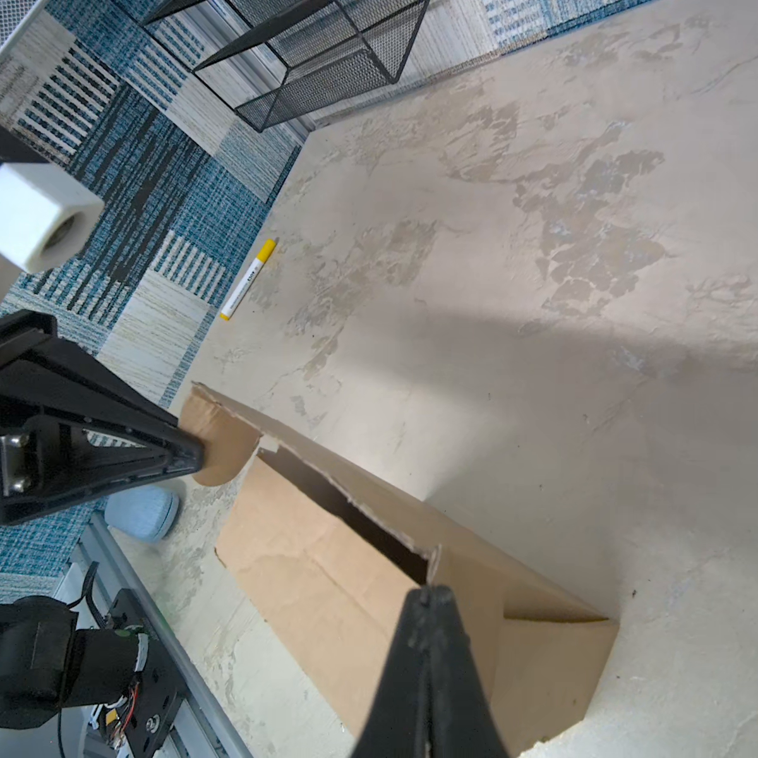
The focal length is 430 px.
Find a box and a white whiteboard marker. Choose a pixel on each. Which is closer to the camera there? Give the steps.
Box: at (330, 543), depth ≈ 17.5 cm
White whiteboard marker: at (271, 243), depth ≈ 68.2 cm
Depths: 17.5 < 68.2
Closer to the camera: box
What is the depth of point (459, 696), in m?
0.066
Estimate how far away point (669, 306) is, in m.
0.291
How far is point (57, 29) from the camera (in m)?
0.579
